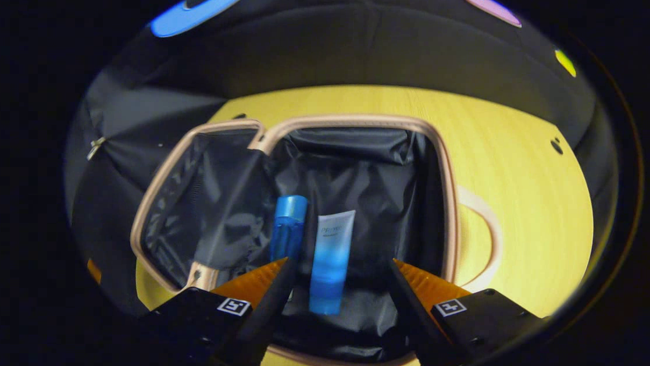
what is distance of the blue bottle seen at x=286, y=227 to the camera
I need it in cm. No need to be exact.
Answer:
21 cm
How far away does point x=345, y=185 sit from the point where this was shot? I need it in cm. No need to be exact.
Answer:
25 cm
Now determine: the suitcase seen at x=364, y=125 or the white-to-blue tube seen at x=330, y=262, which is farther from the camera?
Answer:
the suitcase
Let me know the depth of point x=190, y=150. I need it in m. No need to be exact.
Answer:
0.30 m
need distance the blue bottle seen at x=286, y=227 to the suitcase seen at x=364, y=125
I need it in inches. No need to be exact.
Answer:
7 in
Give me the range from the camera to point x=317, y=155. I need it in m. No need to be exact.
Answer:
0.28 m
